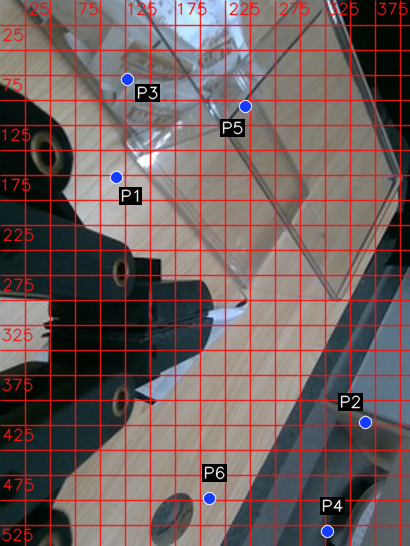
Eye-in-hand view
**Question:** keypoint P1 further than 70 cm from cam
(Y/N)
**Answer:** N

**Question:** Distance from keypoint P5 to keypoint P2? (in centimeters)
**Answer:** 141.8 cm

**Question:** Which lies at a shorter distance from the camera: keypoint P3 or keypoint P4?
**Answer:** keypoint P3

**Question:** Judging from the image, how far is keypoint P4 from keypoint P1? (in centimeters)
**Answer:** 191.5 cm

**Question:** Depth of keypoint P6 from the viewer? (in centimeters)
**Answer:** 37.6 cm

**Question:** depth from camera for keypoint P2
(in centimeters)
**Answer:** 142.9 cm

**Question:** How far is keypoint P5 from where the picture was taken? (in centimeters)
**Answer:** 37.7 cm

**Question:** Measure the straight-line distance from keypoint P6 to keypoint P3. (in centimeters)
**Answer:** 39.0 cm

